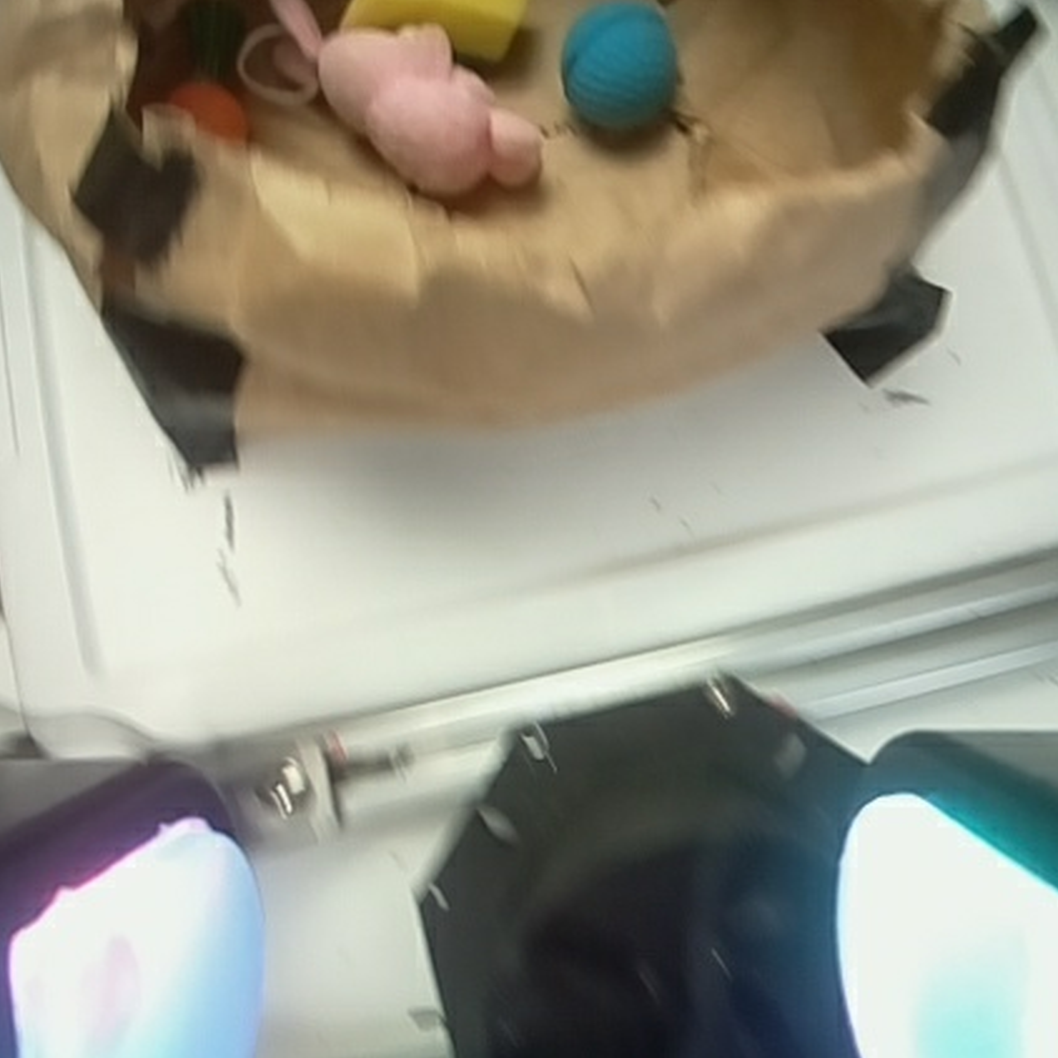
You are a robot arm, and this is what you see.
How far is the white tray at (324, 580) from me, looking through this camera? The white tray at (324, 580) sits about 28.1 cm away.
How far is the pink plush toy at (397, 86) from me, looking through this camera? The pink plush toy at (397, 86) sits about 26.0 cm away.
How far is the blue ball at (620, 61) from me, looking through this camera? The blue ball at (620, 61) sits about 26.3 cm away.
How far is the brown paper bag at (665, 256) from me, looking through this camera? The brown paper bag at (665, 256) sits about 15.8 cm away.
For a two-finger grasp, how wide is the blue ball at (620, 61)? Approximately 3.7 cm.
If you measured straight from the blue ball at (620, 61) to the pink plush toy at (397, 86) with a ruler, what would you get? Best guess: 7.3 cm.
